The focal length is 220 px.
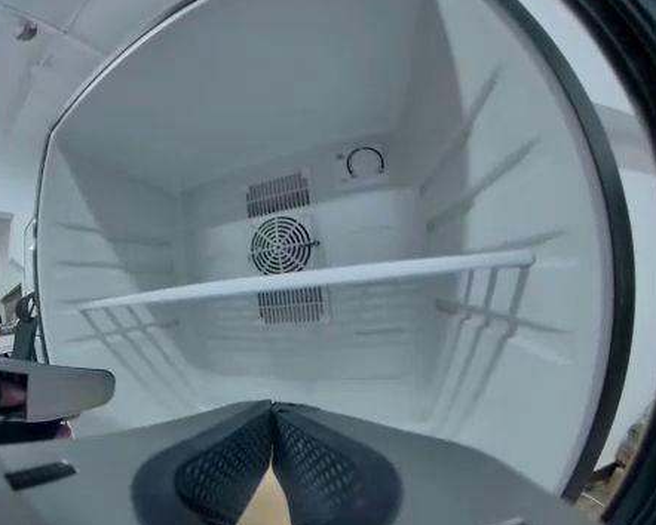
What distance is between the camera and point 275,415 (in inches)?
3.41

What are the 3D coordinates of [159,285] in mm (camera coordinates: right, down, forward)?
(-232, 27, 253)

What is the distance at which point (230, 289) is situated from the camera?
0.360ft

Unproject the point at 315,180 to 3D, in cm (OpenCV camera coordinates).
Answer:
(-1.4, -10.6, 28.7)

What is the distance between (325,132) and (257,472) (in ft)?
1.059

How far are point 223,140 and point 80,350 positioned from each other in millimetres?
287

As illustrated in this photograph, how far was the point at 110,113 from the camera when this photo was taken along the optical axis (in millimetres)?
134

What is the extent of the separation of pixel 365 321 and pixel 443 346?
9.1 cm

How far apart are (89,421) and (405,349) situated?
1.214ft

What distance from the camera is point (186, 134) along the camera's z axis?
0.673ft

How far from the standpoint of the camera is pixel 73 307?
0.421ft

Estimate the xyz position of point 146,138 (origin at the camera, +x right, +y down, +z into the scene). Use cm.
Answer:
(-19.1, -14.9, 18.4)

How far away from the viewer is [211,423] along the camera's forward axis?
0.209 feet

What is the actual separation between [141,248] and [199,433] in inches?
11.01

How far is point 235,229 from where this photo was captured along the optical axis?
296 millimetres

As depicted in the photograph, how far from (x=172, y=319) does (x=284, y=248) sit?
19.6 cm

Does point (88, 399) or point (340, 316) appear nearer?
point (88, 399)

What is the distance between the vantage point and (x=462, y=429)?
15.6 centimetres

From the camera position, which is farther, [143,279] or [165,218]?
[165,218]

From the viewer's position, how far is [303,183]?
28.8cm

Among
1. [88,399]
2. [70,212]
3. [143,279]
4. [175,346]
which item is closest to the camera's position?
[88,399]

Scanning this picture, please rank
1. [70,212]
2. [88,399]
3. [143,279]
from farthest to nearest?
[143,279] → [70,212] → [88,399]
